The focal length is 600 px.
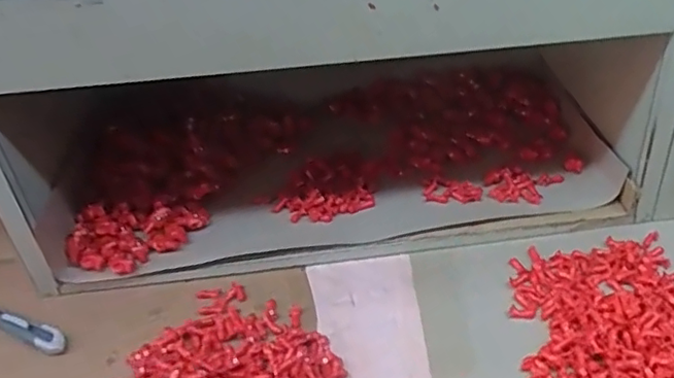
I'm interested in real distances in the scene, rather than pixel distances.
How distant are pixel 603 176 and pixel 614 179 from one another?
1.7 cm

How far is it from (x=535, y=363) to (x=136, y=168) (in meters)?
0.453

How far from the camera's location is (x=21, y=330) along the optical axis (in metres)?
0.573

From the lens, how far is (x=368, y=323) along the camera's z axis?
544 mm

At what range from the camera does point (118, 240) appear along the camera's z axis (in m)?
0.622

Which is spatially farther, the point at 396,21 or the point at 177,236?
the point at 177,236

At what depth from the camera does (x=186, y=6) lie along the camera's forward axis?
45.2cm

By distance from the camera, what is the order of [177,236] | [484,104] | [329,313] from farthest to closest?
[484,104], [177,236], [329,313]

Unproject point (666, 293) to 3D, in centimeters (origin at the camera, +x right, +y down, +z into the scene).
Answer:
(28.3, 9.0, 50.1)

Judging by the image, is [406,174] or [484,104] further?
[484,104]

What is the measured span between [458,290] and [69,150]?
400 millimetres

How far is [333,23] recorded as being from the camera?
0.447 metres

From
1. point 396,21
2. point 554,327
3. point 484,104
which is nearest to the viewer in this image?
point 396,21

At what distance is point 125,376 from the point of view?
1.710 feet

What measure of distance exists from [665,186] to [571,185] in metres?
0.093

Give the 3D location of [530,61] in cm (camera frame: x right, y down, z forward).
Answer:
(27.6, -18.2, 82.9)

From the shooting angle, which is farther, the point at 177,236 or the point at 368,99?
the point at 368,99

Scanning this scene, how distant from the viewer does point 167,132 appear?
0.681 metres

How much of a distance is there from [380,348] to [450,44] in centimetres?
26.2

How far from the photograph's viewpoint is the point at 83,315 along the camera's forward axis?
0.592 meters

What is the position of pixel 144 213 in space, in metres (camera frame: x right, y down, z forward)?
(-0.194, 0.024, 0.647)

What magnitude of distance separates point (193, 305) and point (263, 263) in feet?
0.238

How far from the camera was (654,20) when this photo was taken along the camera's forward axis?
458 millimetres
